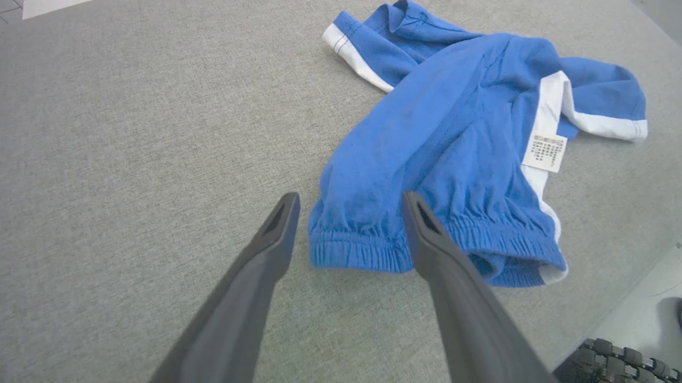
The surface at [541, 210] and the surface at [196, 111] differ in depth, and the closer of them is the surface at [541, 210].
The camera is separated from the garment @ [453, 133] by 0.170 m.
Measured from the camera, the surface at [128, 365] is 0.133 m away.
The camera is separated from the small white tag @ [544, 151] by 0.180 m.
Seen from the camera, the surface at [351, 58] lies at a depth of 0.210 m.
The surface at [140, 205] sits 0.161 m from the camera.
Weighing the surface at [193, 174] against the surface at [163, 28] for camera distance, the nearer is the surface at [193, 174].
